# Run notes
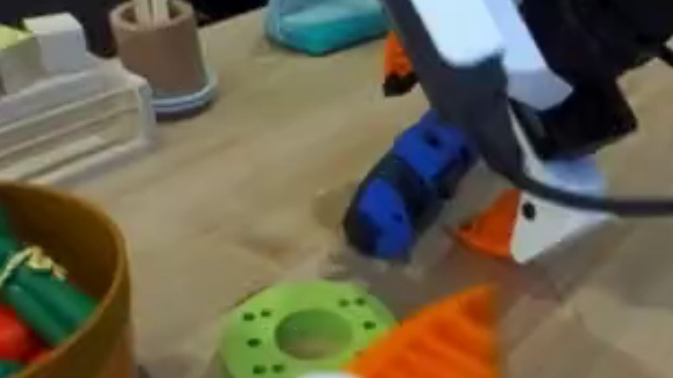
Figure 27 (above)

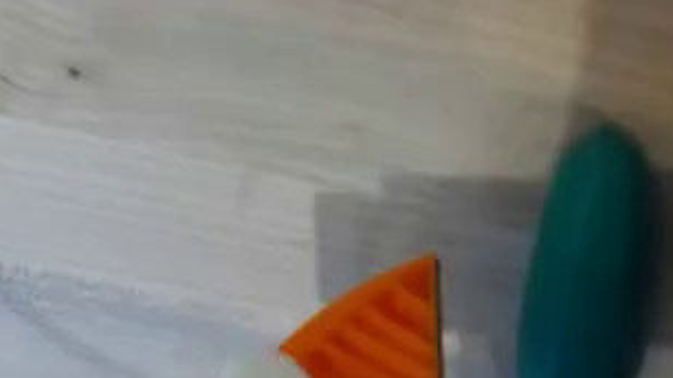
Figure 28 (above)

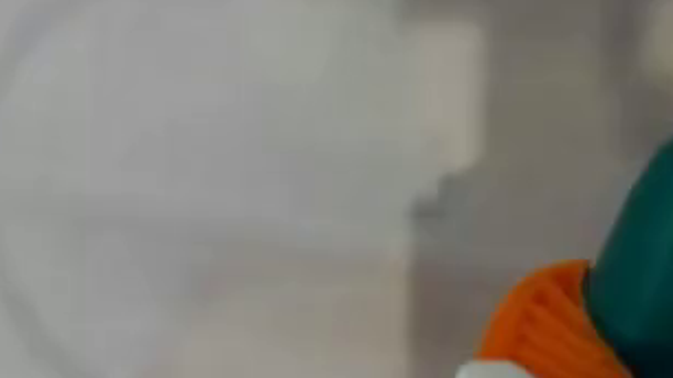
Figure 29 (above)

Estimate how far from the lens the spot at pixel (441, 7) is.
about 29.9 centimetres
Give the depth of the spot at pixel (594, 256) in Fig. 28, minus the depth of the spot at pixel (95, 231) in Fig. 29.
-14.2 centimetres
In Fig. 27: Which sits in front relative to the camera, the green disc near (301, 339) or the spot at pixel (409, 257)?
the green disc near (301, 339)
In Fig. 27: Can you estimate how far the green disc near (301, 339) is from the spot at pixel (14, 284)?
about 14.1 centimetres
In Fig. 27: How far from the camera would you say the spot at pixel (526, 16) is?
about 38.3 centimetres
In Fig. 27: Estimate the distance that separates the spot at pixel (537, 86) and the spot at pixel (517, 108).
about 1.6 centimetres
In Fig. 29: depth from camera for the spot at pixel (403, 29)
about 30.2 centimetres
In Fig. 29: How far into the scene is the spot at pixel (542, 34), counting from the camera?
about 29.7 centimetres
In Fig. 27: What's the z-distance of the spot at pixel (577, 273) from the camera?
about 46.1 centimetres
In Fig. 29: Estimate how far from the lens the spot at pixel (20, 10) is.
about 31.5 centimetres
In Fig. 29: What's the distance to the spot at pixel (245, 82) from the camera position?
about 31.1 centimetres
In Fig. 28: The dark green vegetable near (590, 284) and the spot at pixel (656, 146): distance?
about 4.2 centimetres
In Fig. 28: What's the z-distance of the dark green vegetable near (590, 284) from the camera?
about 18.6 centimetres
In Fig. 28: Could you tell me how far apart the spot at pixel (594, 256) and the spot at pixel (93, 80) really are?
about 13.8 centimetres
